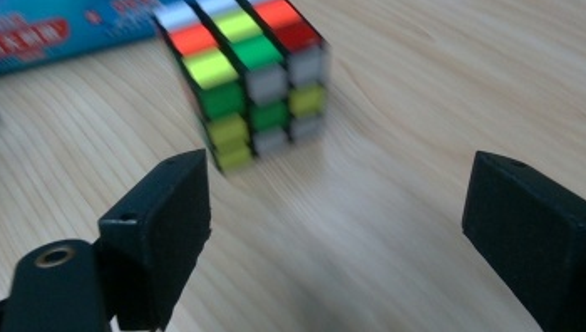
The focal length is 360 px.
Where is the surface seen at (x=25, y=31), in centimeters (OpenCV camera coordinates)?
(-14.3, -7.2, 19.5)

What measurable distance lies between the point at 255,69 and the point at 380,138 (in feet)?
0.25

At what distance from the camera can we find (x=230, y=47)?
0.466 ft

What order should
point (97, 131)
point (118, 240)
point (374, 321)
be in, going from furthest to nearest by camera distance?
point (97, 131)
point (374, 321)
point (118, 240)

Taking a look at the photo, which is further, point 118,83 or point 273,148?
point 118,83

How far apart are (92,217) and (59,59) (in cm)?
12.0

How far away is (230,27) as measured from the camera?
14.7 cm

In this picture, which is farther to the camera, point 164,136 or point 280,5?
point 164,136

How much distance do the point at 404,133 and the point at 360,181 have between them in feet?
0.12

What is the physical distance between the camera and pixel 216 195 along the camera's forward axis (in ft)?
0.55

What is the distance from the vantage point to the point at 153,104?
0.657ft

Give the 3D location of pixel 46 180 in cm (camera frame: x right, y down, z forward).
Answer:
(-11.8, 0.7, 17.5)

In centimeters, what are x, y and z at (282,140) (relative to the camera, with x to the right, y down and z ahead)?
(-0.5, -1.3, 17.5)

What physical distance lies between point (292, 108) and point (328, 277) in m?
0.07

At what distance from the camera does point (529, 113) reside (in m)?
0.19

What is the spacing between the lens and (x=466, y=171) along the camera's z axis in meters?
0.17

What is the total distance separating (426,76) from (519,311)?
127 mm

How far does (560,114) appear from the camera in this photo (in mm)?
186

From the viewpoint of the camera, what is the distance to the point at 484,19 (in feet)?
0.77

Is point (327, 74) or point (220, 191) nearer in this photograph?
point (220, 191)

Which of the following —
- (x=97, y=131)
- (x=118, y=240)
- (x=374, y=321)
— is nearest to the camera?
(x=118, y=240)

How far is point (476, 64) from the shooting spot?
209mm

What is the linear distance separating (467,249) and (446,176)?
3.5 centimetres
